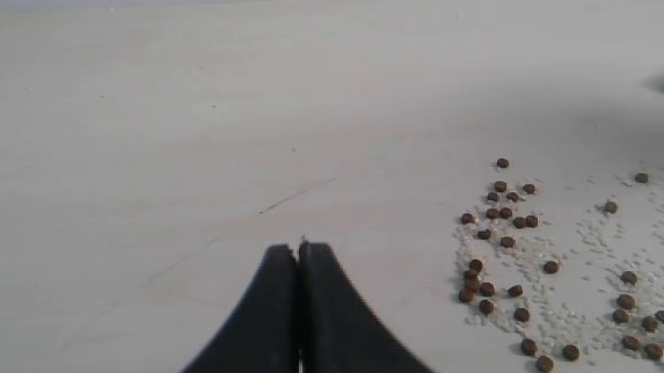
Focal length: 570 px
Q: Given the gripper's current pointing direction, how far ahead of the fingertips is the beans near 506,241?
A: about 8.0 inches
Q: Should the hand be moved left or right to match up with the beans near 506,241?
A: right
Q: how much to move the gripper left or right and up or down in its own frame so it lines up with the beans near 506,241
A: 5.1 inches right, 4.4 inches down
